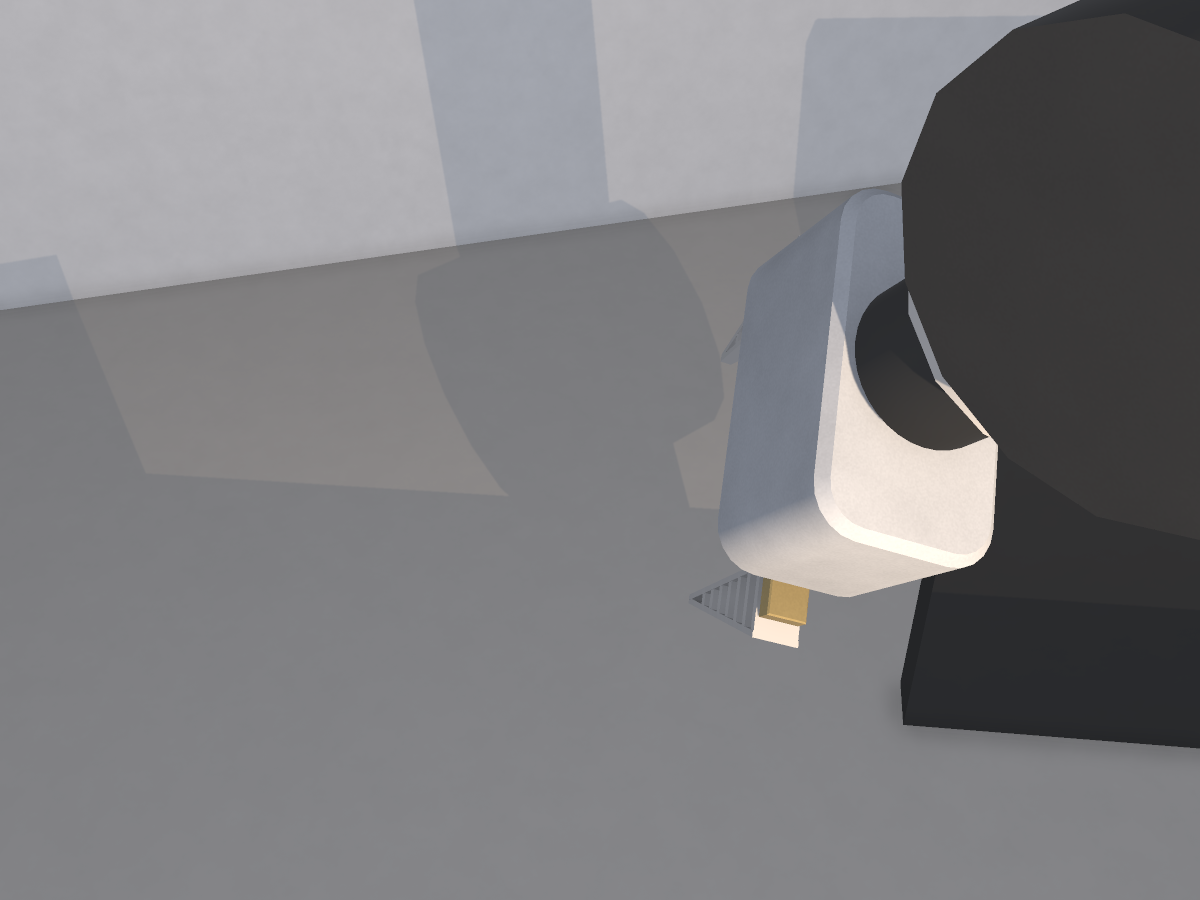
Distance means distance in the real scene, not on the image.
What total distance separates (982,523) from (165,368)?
2456 mm

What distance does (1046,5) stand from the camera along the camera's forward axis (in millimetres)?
2812

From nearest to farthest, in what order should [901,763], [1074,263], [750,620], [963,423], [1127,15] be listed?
[1127,15], [1074,263], [963,423], [750,620], [901,763]

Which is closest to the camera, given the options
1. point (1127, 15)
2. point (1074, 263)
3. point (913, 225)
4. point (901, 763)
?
point (1127, 15)

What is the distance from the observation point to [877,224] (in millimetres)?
364

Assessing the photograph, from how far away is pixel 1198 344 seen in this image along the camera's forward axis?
8.66 inches

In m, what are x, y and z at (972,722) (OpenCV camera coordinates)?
(0.545, 0.399, 1.875)

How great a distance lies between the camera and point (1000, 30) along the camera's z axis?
9.280 feet

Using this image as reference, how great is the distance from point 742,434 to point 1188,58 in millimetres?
203

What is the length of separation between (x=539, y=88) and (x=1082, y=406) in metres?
2.564

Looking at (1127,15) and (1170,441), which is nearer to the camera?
(1127,15)

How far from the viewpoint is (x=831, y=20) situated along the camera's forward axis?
8.947ft

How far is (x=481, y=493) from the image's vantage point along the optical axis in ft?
7.535

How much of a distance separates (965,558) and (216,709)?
5.877ft

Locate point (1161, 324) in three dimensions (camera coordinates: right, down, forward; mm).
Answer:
(98, -22, 224)

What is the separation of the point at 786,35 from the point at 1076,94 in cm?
266.0

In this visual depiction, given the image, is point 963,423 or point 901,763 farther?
point 901,763

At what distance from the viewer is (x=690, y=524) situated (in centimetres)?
222.4

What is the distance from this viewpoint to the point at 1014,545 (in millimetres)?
1624

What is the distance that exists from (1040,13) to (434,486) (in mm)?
1710

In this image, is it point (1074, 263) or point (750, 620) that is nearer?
point (1074, 263)

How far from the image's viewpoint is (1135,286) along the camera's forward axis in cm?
22.5

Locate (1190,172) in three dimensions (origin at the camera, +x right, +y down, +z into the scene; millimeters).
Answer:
(95, -45, 207)
